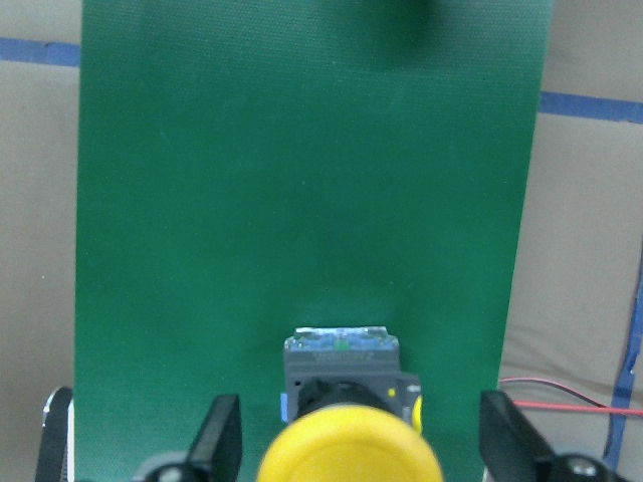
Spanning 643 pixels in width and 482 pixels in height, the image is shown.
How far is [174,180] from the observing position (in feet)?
0.503

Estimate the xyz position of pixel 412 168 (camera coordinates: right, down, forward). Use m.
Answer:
(0.029, -0.024, 0.154)

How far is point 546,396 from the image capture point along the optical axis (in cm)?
24.3

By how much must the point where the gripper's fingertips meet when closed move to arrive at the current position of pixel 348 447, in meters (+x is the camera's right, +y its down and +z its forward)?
(-0.005, -0.004, -0.040)

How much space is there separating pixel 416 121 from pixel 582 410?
189 millimetres

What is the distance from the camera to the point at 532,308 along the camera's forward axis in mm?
237

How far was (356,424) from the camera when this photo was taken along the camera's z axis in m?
0.123

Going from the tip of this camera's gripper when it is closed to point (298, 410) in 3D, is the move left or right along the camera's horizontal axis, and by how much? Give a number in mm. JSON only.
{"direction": "left", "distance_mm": 20}

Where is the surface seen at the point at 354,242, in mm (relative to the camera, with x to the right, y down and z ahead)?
(10, 0, 158)

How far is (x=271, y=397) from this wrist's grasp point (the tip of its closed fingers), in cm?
3.1

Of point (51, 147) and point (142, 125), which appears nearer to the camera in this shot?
point (142, 125)

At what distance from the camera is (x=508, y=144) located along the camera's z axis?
15.3 cm

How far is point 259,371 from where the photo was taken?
6.44 inches

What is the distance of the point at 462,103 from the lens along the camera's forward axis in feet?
0.498

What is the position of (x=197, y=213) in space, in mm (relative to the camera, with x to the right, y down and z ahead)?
(-42, -9, 155)

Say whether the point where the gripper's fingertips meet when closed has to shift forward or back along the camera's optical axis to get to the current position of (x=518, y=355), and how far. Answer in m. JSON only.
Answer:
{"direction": "forward", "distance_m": 0.080}

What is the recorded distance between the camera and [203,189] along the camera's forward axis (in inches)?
6.07

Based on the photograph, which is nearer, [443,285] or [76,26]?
[443,285]

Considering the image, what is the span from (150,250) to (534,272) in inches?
7.18

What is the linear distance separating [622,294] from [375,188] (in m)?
0.164

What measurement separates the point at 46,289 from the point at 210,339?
123 mm

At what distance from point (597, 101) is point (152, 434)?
243 mm

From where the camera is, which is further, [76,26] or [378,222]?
[76,26]

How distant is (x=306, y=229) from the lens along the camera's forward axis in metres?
0.157

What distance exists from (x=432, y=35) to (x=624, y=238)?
0.513ft
